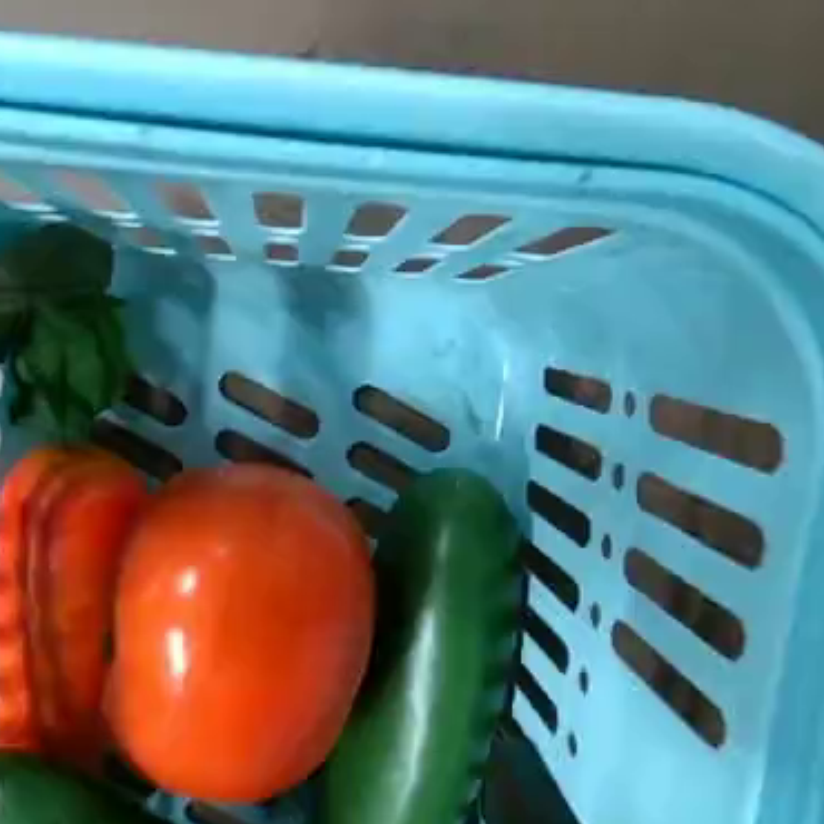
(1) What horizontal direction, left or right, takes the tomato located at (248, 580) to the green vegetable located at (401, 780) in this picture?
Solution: Right.
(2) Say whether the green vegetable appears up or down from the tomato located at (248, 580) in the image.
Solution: Down.
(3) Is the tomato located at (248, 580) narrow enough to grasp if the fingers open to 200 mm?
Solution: Yes.
